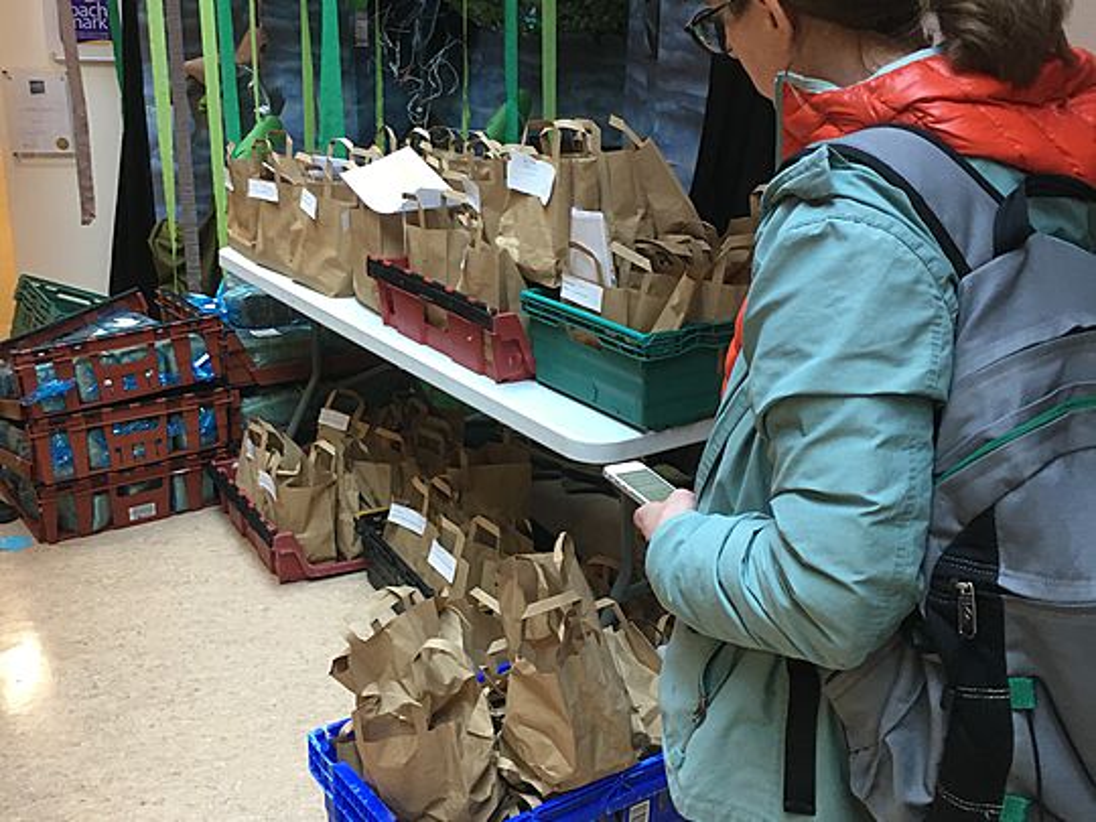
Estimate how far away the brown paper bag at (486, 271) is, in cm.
220.3
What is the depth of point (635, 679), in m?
1.946
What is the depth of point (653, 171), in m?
2.094
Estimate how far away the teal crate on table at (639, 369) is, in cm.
193.5
